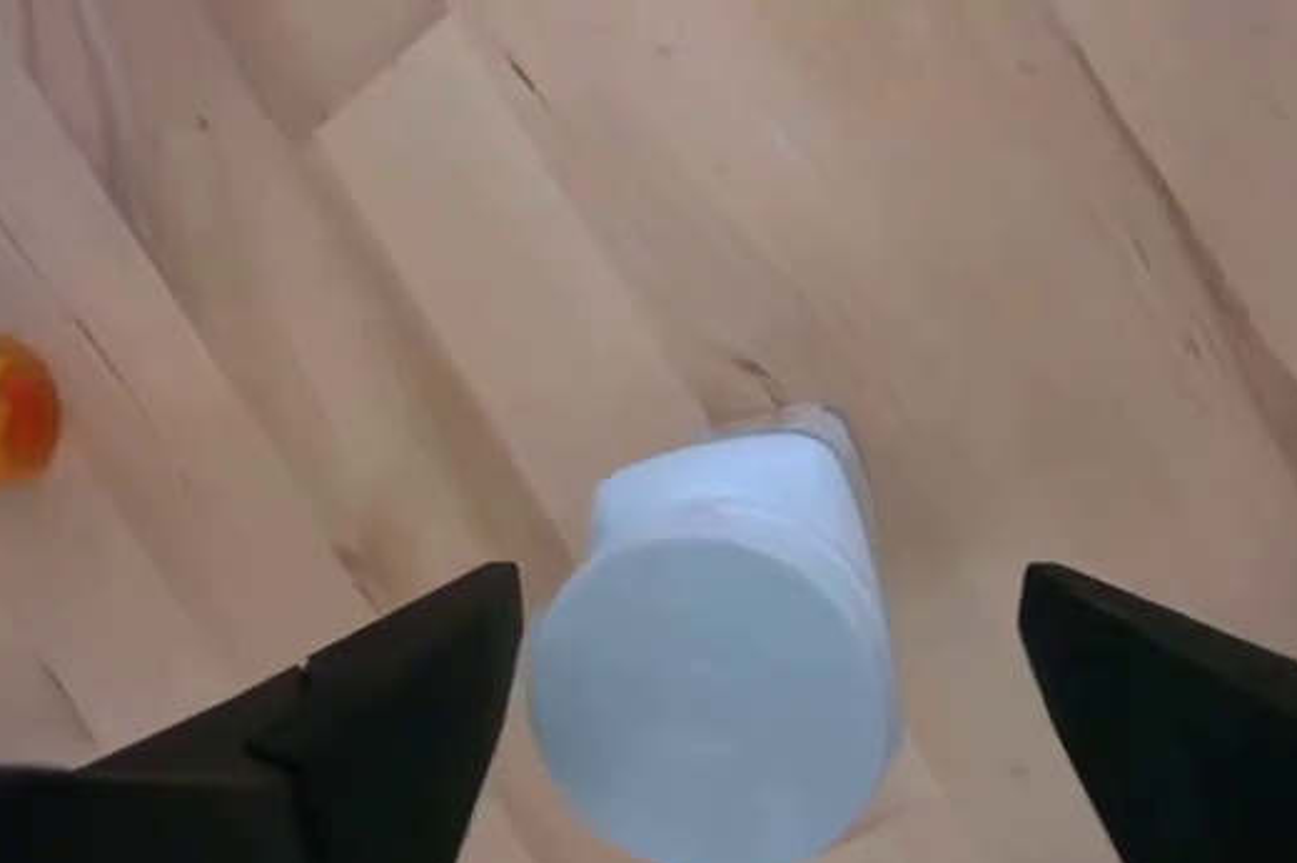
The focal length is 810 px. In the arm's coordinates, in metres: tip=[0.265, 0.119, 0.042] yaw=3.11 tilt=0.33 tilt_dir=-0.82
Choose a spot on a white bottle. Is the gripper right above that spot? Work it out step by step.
White bottle: pixel (717, 654)
Spot straight below the gripper: (782, 592)
Offset right in the picture ≈ -0.003 m
Offset up in the picture ≈ 0.001 m
Picture right, in the arm's axes = (cos(yaw), sin(yaw)) = (cos(3.11), sin(3.11)) = (-1.000, 0.032)
Picture up, in the arm's axes = (-sin(yaw), cos(yaw)) = (-0.032, -1.000)
Move = offset right × picture right + offset up × picture up = -0.003 × (-1.000, 0.032) + 0.001 × (-0.032, -1.000) = (0.003, -0.001) m
New position = tip + move = (0.265, 0.119) + (0.003, -0.001) = (0.268, 0.118) m
Length of the move = √(0.003² + (-0.001)²) = 0.003 m
Lined up (within 0.02 m)? 0.003 < 0.02, so yes
